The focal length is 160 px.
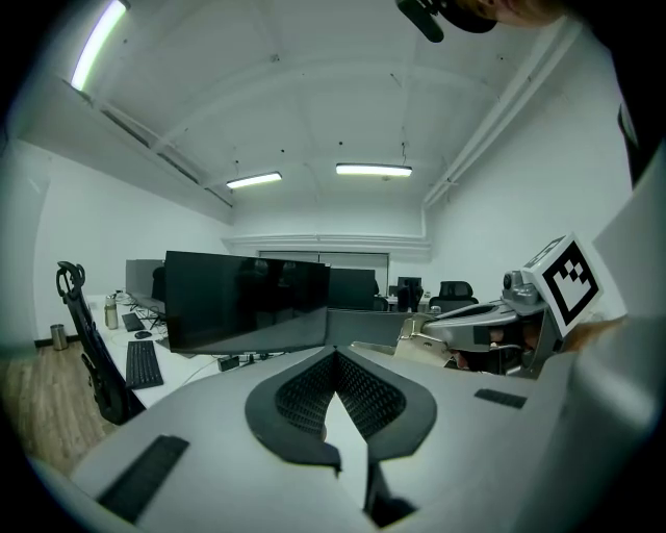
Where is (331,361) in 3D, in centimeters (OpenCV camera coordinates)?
(-0.1, 6.5, 9.9)

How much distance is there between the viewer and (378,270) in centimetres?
372.2

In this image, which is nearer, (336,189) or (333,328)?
(333,328)

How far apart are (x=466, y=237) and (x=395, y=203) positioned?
1730mm

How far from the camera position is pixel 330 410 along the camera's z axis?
387 mm

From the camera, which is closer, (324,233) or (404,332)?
(404,332)

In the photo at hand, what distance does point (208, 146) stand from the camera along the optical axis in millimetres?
2042

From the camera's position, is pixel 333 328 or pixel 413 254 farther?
pixel 413 254

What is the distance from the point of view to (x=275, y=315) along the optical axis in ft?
1.83

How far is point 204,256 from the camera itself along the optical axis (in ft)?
1.47

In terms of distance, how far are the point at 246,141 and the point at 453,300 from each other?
12.409ft

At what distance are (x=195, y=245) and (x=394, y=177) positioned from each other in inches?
181.00

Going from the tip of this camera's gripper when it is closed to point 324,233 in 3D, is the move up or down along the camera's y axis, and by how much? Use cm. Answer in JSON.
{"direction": "up", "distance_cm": 77.0}

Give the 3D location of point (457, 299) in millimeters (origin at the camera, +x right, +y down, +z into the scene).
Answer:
(1185, 299, 1254)

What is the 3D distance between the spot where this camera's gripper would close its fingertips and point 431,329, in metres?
0.12

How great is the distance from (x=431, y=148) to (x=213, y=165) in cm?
427.3

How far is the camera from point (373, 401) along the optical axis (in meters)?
0.07

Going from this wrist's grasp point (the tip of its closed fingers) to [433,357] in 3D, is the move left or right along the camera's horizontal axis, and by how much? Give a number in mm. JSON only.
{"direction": "right", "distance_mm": 97}

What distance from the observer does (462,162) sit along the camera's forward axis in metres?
1.71

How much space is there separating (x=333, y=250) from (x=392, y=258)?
56.18 inches

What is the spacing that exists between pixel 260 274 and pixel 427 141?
10.282ft

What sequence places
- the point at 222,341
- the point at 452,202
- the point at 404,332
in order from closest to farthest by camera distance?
the point at 404,332 < the point at 222,341 < the point at 452,202

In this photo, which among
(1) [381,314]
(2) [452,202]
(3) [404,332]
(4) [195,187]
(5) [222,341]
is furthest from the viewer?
(4) [195,187]

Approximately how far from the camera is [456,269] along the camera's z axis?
8.086 feet

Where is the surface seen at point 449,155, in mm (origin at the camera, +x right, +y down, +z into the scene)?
(2106, -2037, 2102)

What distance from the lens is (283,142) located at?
7.362ft

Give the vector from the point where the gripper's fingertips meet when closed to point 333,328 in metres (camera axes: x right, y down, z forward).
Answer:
(-0.004, 0.230, 0.597)
